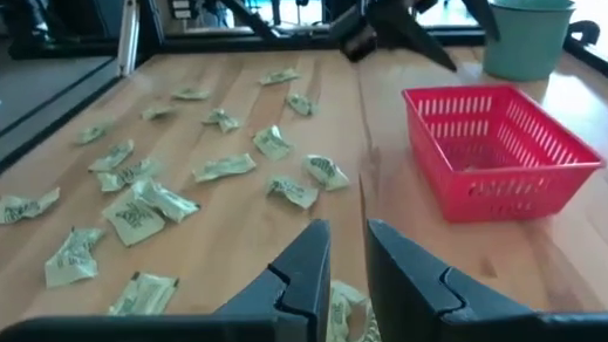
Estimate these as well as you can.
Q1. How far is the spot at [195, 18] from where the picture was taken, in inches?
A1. 69.1

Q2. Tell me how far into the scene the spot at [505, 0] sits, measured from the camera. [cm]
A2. 53.6

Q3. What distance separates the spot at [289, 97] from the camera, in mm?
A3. 509

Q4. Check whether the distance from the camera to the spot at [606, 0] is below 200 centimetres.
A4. no

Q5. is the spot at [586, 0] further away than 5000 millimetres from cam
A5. no

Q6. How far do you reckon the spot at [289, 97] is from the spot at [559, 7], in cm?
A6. 38.9

